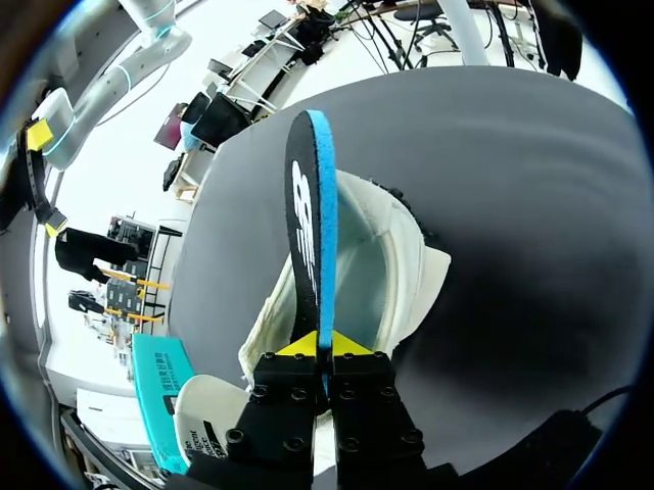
What is the direct line distance between the surface at (x=218, y=240) and the surface at (x=283, y=218)?
a. 12.1 cm
b. 22.5 cm
b. 22.5 cm
Work out whether the surface at (x=283, y=218) or the surface at (x=407, y=365) is the more distant one.
a. the surface at (x=407, y=365)
b. the surface at (x=283, y=218)
b. the surface at (x=283, y=218)
The surface at (x=218, y=240) is how far from the camera?
a. 43.6 cm
b. 90.9 cm
c. 20.9 cm
a. 43.6 cm
How much greater is the camera distance to the surface at (x=155, y=240) than to the surface at (x=314, y=381)?
a. 257.7 cm
b. 378.0 cm
c. 119.8 cm
d. 175.7 cm
d. 175.7 cm
please estimate depth for the surface at (x=497, y=244)
a. 4.3 cm
b. 7.4 cm
c. 12.9 cm
d. 2.5 cm
c. 12.9 cm
